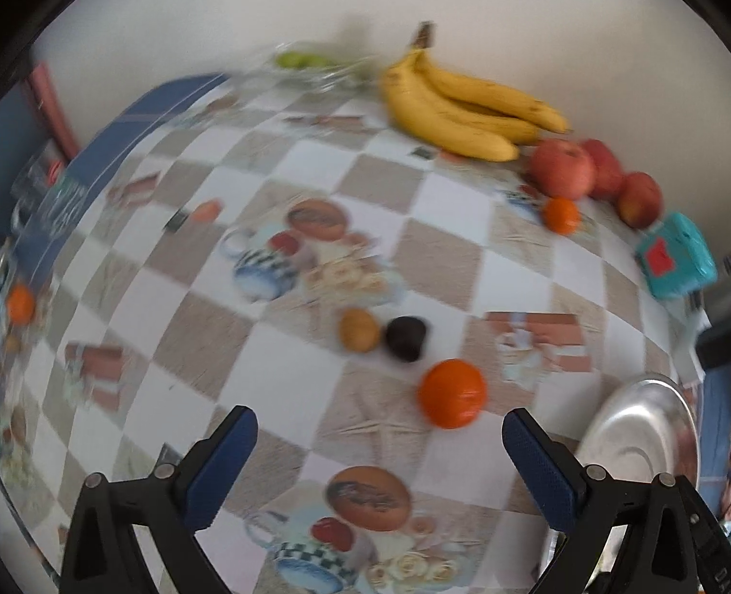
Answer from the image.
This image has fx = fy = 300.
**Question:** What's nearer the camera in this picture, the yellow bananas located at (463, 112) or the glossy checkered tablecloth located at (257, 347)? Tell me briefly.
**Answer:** The glossy checkered tablecloth is closer to the camera.

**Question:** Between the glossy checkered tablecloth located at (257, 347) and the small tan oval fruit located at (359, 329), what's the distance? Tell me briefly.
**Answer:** I'd say 2.7 inches.

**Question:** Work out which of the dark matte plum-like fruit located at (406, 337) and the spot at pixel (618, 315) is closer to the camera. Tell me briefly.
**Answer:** Closer: the dark matte plum-like fruit located at (406, 337)

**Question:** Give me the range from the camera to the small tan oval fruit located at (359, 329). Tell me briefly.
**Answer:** About 6.6 inches from the camera.

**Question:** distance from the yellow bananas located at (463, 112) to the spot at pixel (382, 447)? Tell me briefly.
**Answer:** Looks like 13.0 inches.

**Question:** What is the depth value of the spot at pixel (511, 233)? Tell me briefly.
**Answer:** The spot at pixel (511, 233) sits about 9.1 inches away.

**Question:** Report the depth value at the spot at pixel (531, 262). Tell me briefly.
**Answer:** Maybe 8.6 inches.

